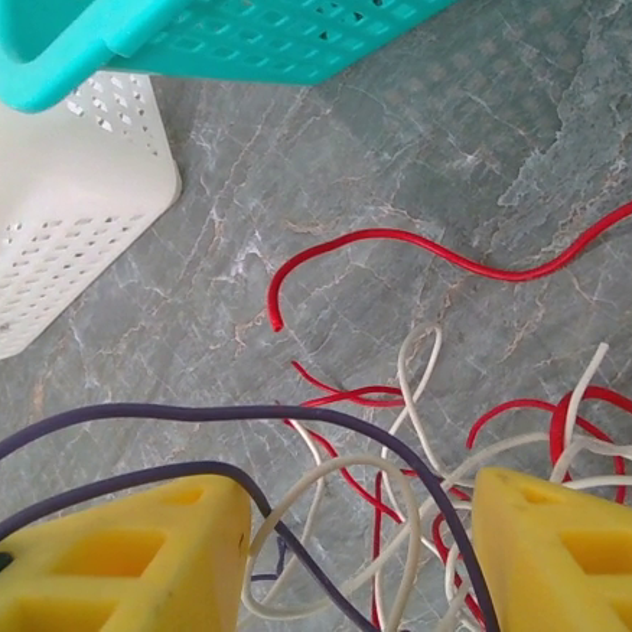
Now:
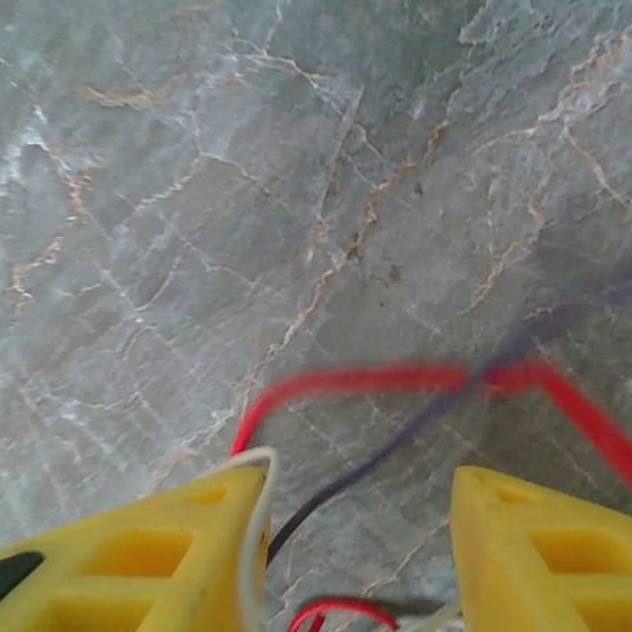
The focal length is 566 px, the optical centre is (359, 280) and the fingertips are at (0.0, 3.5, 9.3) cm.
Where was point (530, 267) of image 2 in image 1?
[537, 336]
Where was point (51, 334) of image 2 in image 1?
[256, 368]
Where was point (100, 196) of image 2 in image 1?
[290, 286]
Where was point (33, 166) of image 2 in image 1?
[252, 266]
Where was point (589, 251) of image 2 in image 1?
[570, 327]
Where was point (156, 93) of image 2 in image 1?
[326, 226]
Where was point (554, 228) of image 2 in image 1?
[551, 313]
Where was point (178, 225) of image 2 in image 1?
[336, 304]
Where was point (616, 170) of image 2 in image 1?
[585, 281]
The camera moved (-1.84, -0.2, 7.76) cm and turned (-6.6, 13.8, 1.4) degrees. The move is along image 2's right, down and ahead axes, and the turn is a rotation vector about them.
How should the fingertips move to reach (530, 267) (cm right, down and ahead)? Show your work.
Match in image 1: (537, 336)
Lens distortion: small
With the camera's turn undone = (537, 336) rotated by (6.6, -13.8, -1.4) degrees = (395, 267)
Parallax in x = 395 − 530 = -135 px
Pixels from centre = 395 − 359 = 36 px
Depth = (focal length × move right − pixels from centre × move ahead) ÷ parallax = (566 × (-1.84) − 36 × 7.76) ÷ (-135) = (-1041.44 − 279.36) ÷ (-135) = -1320.8 ÷ (-135) = 9.8 cm
Right of the camera = (x − centre x) × depth ÷ focal length = (530 − 359) × 9.8 ÷ 566 = 3.0 cm
Down from the camera = (y − centre y) × depth ÷ focal length = (267 − 280) × 9.8 ÷ 566 = -0.2 cm
Offset = (right, down, depth) − fingertips = (3.0, -0.2, 9.8) − (0.0, 3.5, 9.3) = (3.0, -3.7, 0.5) cm
Between the fingers? no
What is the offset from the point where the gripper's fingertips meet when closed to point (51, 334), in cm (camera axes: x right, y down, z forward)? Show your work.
Match in image 1: (256, 368)
Lens distortion: small
With the camera's turn undone = (256, 368) rotated by (6.6, -13.8, -1.4) degrees = (109, 310)
Parallax in x = 109 − 51 = 58 px
Pixels from centre = 109 − 359 = -250 px
Depth = (focal length × move right − pixels from centre × move ahead) ÷ parallax = (566 × (-1.84) − (-250) × 7.76) ÷ 58 = (-1041.44 − (-1940)) ÷ 58 = 898.56 ÷ 58 = 15.5 cm
Right of the camera = (x − centre x) × depth ÷ focal length = (51 − 359) × 15.5 ÷ 566 = -8.4 cm
Down from the camera = (y − centre y) × depth ÷ focal length = (334 − 280) × 15.5 ÷ 566 = 1.5 cm
Offset = (right, down, depth) − fingertips = (-8.4, 1.5, 15.5) − (0.0, 3.5, 9.3) = (-8.4, -2.0, 6.2) cm
Between the fingers? no
